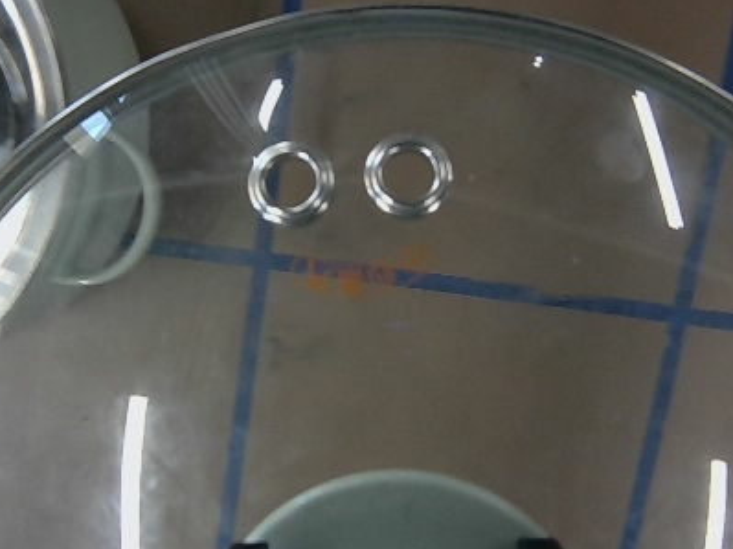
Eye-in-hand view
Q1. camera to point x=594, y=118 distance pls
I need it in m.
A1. Around 0.20 meters.

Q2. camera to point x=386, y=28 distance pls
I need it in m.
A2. Around 0.19 meters.

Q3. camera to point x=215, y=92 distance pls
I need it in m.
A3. Around 0.20 meters.

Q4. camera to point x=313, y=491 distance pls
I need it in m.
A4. Around 0.16 meters.

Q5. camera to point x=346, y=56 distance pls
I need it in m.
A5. Around 0.19 meters.

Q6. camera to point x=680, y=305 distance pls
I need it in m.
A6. Around 0.44 meters.

